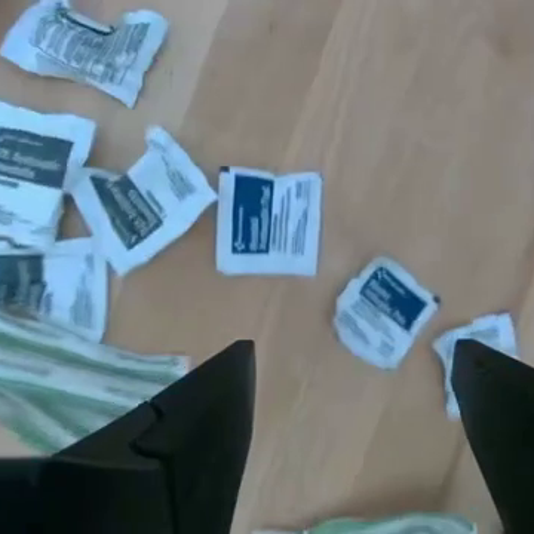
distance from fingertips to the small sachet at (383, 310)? 0.131 metres
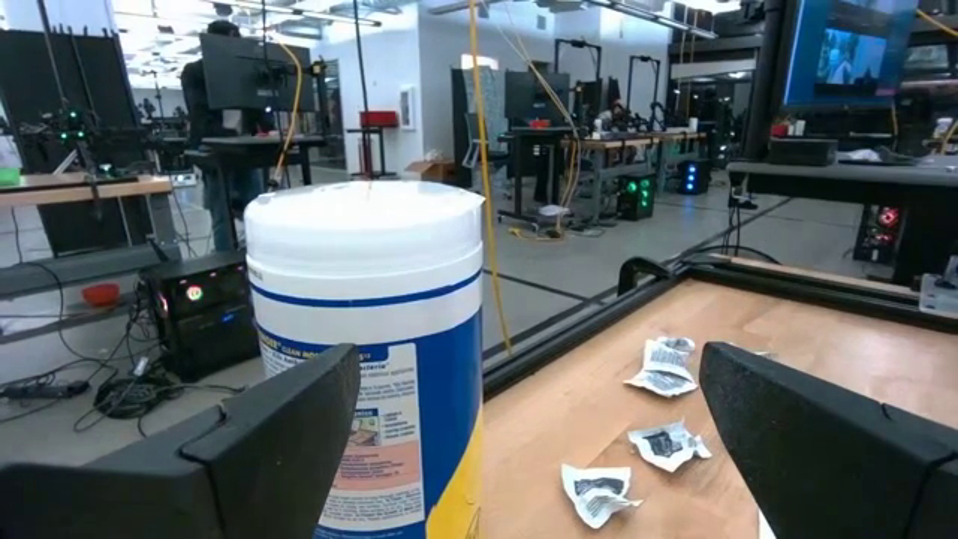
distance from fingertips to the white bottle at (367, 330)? 0.091 metres
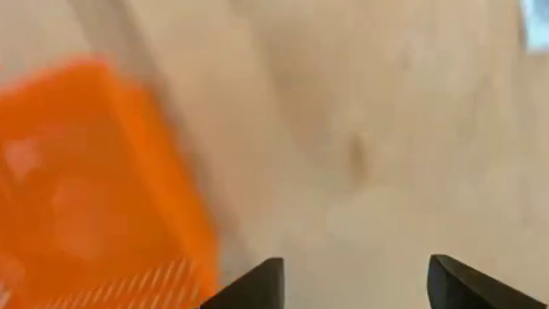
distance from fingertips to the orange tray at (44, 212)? 0.190 metres
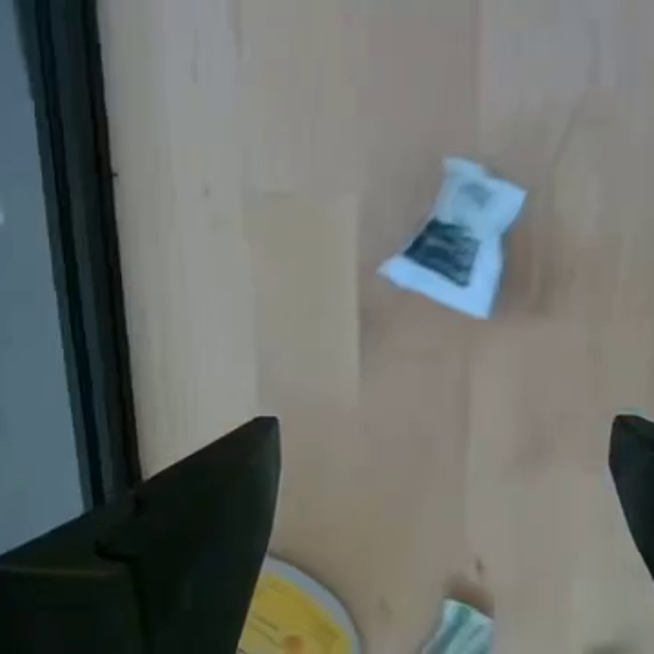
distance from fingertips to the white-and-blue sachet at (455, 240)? 0.126 metres
